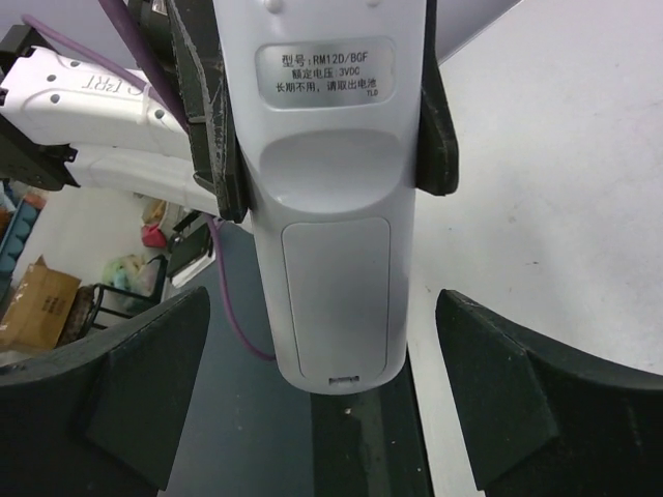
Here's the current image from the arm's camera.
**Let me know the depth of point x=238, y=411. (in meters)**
~0.558 metres.

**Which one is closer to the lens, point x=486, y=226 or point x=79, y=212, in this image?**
Point x=486, y=226.

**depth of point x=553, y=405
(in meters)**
~0.073 metres.

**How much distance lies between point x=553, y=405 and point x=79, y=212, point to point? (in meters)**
~2.728 metres.

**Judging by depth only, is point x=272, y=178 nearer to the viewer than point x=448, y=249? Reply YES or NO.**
YES.

